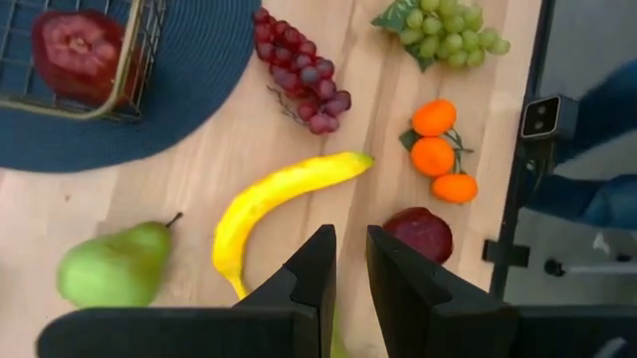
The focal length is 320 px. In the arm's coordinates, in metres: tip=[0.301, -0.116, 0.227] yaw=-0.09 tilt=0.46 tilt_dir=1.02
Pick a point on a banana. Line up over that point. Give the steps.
Banana: pixel (319, 172)
Going straight down, the gripper lands at: (284, 214)
Error right in the picture: about 0.031 m
Error up in the picture: about 0.040 m
Picture right, in the arm's axes = (cos(yaw), sin(yaw)) = (cos(-0.09), sin(-0.09)) = (0.996, -0.090)
Picture up, in the arm's axes = (-sin(yaw), cos(yaw)) = (0.090, 0.996)
Move = error right * picture right + error up * picture up = 0.031 * (0.996, -0.090) + 0.040 * (0.090, 0.996) = (0.034, 0.037) m
Goal = tip + move = (0.301, -0.116) + (0.034, 0.037) = (0.335, -0.079) m
Length of the move = sqrt(0.034^2 + 0.037^2) = 0.050 m
Lined up to begin with (within 0.02 m)? 0.050 >= 0.02, so no
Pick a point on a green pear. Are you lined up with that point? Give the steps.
Green pear: pixel (111, 268)
Going straight down, the gripper lands at: (284, 214)
Error right in the picture: about -0.141 m
Error up in the picture: about -0.039 m
Picture right, in the arm's axes = (cos(yaw), sin(yaw)) = (cos(-0.09), sin(-0.09)) = (0.996, -0.090)
Picture up, in the arm's axes = (-sin(yaw), cos(yaw)) = (0.090, 0.996)
Move = error right * picture right + error up * picture up = -0.141 * (0.996, -0.090) + (-0.039) * (0.090, 0.996) = (-0.144, -0.026) m
Goal = tip + move = (0.301, -0.116) + (-0.144, -0.026) = (0.157, -0.142) m
Length of the move = sqrt((-0.144)^2 + (-0.026)^2) = 0.146 m
Lined up (within 0.02 m)? 0.146 >= 0.02, so no
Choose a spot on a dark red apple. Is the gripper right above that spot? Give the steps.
Dark red apple: pixel (414, 225)
Going straight down, the gripper lands at: (284, 214)
Error right in the picture: about 0.117 m
Error up in the picture: about -0.010 m
Picture right, in the arm's axes = (cos(yaw), sin(yaw)) = (cos(-0.09), sin(-0.09)) = (0.996, -0.090)
Picture up, in the arm's axes = (-sin(yaw), cos(yaw)) = (0.090, 0.996)
Move = error right * picture right + error up * picture up = 0.117 * (0.996, -0.090) + (-0.010) * (0.090, 0.996) = (0.116, -0.020) m
Goal = tip + move = (0.301, -0.116) + (0.116, -0.020) = (0.417, -0.136) m
Length of the move = sqrt(0.116^2 + (-0.020)^2) = 0.118 m
Lined up (within 0.02 m)? 0.118 >= 0.02, so no
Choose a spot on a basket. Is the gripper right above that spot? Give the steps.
Basket: pixel (27, 94)
Going straight down, the gripper lands at: (284, 214)
Error right in the picture: about -0.240 m
Error up in the picture: about 0.114 m
Picture right, in the arm's axes = (cos(yaw), sin(yaw)) = (cos(-0.09), sin(-0.09)) = (0.996, -0.090)
Picture up, in the arm's axes = (-sin(yaw), cos(yaw)) = (0.090, 0.996)
Move = error right * picture right + error up * picture up = -0.240 * (0.996, -0.090) + 0.114 * (0.090, 0.996) = (-0.229, 0.135) m
Goal = tip + move = (0.301, -0.116) + (-0.229, 0.135) = (0.072, 0.019) m
Length of the move = sqrt((-0.229)^2 + 0.135^2) = 0.266 m
Lined up (within 0.02 m)? 0.266 >= 0.02, so no
